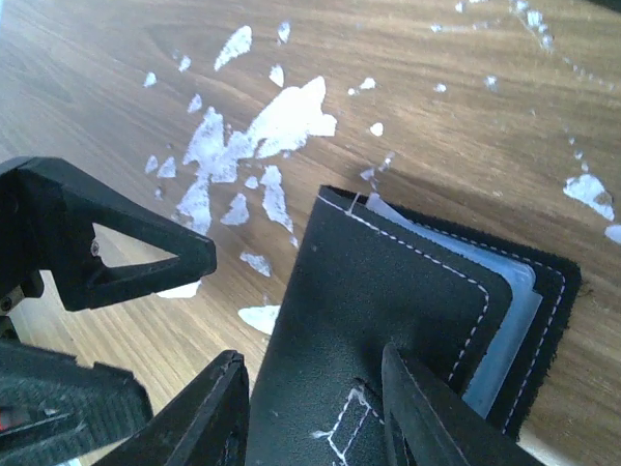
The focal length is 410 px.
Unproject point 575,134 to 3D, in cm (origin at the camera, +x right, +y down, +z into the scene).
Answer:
(7.0, -2.6, 10.6)

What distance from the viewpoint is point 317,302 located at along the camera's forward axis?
0.123 m

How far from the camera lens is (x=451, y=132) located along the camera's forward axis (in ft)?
0.414

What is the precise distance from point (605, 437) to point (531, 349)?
0.026 meters

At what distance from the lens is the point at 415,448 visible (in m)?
0.074

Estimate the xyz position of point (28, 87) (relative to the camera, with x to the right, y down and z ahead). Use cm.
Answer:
(-25.8, -13.3, 36.9)

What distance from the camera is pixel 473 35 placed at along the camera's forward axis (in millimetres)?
124

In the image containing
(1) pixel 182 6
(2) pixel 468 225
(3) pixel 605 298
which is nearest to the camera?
(3) pixel 605 298

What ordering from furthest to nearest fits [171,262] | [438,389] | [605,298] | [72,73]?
[72,73] → [171,262] → [605,298] → [438,389]

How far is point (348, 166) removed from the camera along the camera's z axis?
5.86 inches

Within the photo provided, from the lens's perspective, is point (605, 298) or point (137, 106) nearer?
point (605, 298)

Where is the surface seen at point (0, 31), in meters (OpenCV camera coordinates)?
(-0.332, -0.216, 0.433)

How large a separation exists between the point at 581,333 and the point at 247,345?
123 millimetres

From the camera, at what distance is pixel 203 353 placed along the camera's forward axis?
0.192m

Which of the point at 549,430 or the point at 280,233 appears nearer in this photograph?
the point at 549,430

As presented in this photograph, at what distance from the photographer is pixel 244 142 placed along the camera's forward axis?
184mm

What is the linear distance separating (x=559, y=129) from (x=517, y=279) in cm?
4.4

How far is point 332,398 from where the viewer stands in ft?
0.375

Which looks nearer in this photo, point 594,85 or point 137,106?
point 594,85

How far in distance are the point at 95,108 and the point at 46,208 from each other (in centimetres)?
15.5

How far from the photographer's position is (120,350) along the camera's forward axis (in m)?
0.238

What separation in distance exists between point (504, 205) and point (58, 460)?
137mm

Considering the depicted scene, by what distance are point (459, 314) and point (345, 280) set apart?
3.5 cm
